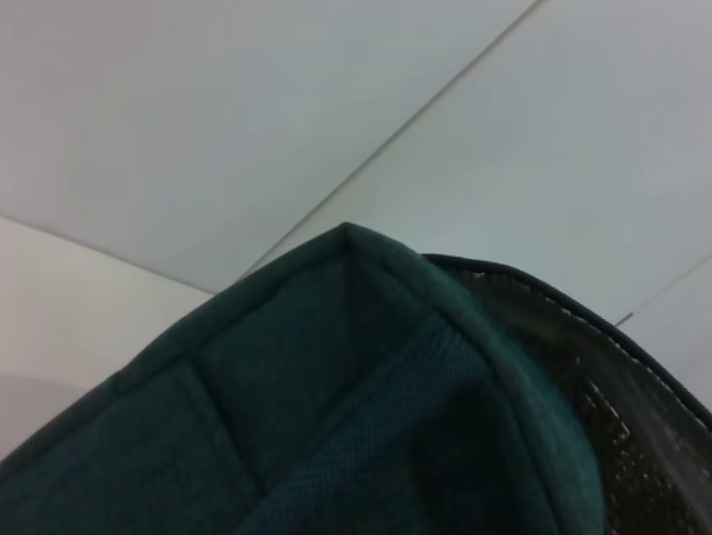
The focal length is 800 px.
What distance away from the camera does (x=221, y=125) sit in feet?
1.240

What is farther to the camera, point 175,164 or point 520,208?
point 520,208

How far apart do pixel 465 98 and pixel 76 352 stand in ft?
0.757

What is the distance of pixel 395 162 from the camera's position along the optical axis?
43.9cm

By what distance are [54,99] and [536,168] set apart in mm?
279

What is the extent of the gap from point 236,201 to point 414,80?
110mm

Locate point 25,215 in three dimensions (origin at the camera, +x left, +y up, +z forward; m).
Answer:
(0.154, 0.024, 0.384)

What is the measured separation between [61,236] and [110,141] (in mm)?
66

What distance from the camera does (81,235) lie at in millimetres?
404

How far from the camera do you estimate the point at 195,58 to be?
346mm

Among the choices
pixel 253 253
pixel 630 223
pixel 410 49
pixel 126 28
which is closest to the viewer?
pixel 126 28

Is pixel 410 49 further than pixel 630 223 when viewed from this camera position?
No

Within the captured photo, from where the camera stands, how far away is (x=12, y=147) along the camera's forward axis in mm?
352

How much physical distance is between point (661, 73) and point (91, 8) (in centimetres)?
31.5

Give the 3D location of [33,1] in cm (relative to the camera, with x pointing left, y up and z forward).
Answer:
(11.9, 9.8, 30.5)

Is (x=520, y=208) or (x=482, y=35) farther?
(x=520, y=208)

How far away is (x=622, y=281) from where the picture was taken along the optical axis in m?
0.649

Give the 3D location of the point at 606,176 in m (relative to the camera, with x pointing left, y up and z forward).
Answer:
(-0.163, 0.059, 0.525)

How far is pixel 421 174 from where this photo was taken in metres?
0.455

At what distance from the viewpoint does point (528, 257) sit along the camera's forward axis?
567 millimetres

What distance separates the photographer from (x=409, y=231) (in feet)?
1.617

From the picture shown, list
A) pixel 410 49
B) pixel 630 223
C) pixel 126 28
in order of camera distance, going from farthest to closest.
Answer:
1. pixel 630 223
2. pixel 410 49
3. pixel 126 28

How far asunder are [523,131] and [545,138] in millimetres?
20
